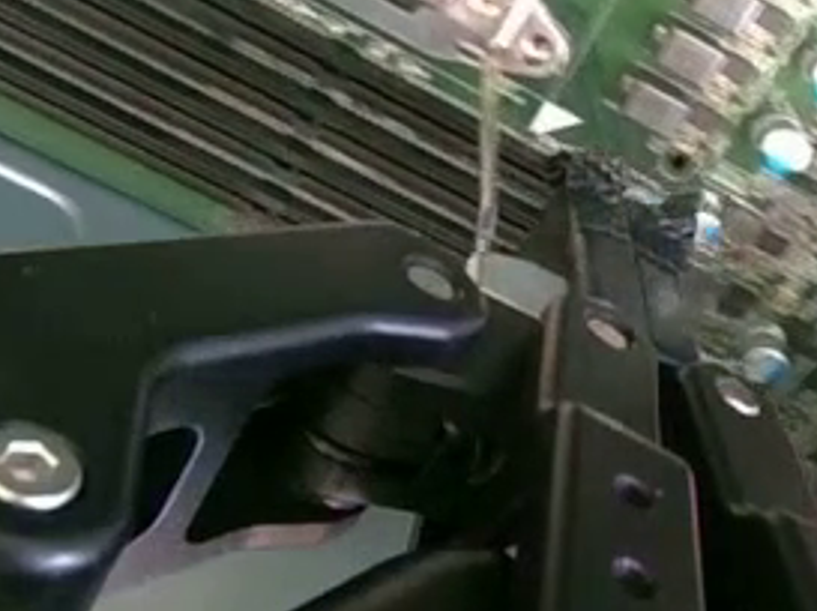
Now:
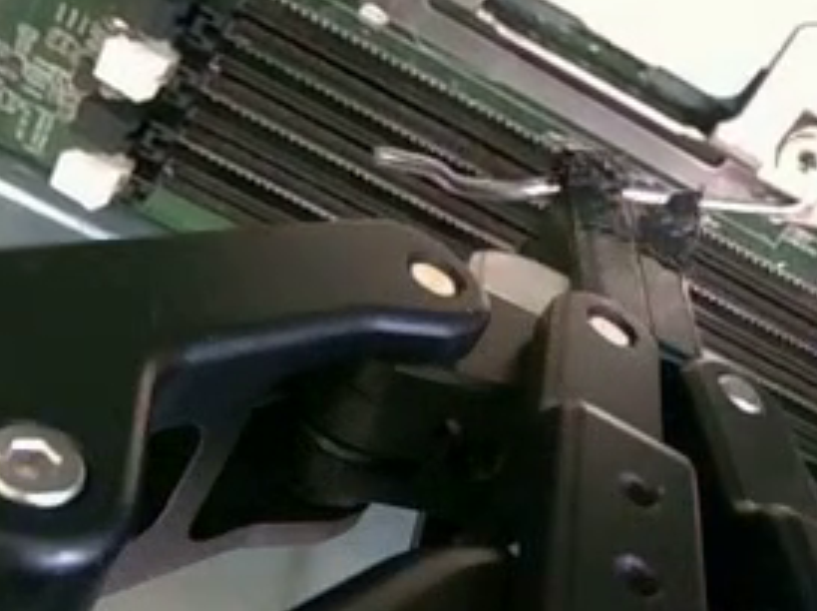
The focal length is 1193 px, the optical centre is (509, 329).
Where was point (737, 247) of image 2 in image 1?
[455, 101]
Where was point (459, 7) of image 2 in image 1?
out of view
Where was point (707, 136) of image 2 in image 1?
out of view
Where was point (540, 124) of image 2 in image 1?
out of view
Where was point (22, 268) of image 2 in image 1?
on the gripper
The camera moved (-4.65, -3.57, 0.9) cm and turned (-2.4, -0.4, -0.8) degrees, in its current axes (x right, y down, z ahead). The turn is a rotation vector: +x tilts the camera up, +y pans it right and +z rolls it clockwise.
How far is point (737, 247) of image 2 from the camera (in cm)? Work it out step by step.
Match in image 1: (455, 101)
Lens distortion: small
Without the rotation = (455, 101) rotated by (2.4, 0.4, 0.8) degrees = (466, 48)
Disparity in x = 466 - 737 = -271 px
Pixels from centre = 466 - 509 = -43 px
Depth = (focal length · move right - pixels from centre · move ahead) / disparity = (1193 · (-4.65) - (-43) · 0.9) / (-271) = (-5547.45 - (-38.7)) / (-271) = -5508.75 / (-271) = 20.3 cm
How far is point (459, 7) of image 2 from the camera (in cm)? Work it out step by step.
Match in image 1: out of view, so can't triangulate
Estimated depth ≈ 17.3 cm
